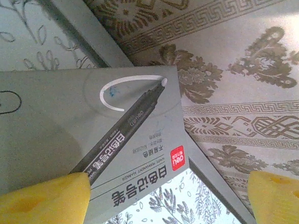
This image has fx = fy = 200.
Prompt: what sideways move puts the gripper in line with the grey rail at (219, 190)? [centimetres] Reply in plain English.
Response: For the grey rail at (219, 190): 7.2cm to the right.

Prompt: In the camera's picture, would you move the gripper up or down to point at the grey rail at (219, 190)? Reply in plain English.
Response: That's a move down.

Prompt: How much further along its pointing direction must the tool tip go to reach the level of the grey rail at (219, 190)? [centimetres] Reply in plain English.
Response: 12.3cm forward.

